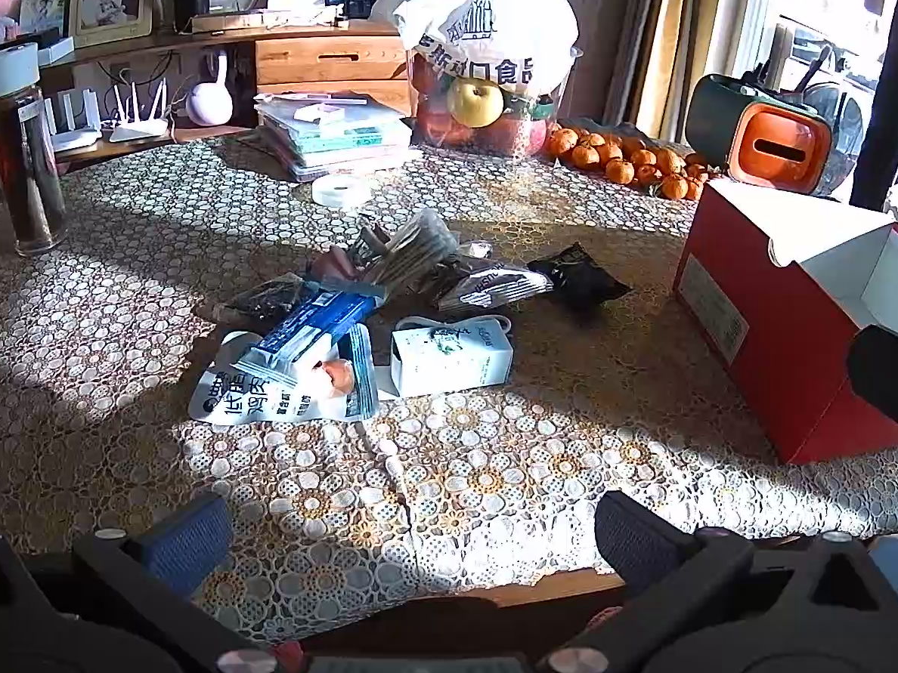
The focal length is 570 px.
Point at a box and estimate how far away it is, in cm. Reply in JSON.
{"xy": [467, 354], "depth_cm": 33.7}
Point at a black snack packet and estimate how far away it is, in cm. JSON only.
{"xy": [580, 282], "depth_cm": 42.1}
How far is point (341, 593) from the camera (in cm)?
25.3
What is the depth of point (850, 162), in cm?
167.0
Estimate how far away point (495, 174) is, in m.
0.635
